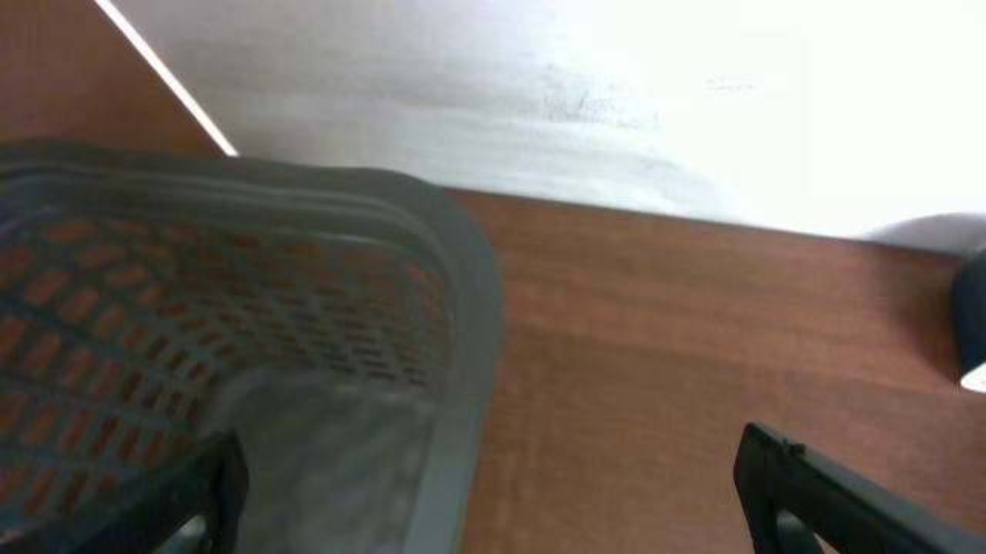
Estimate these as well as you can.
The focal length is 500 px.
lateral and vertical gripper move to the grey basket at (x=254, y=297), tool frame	left by 15.9 centimetres and down by 8.5 centimetres
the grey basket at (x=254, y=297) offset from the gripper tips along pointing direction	22.0 centimetres
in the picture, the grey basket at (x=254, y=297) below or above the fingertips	above
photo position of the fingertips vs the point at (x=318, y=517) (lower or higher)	higher
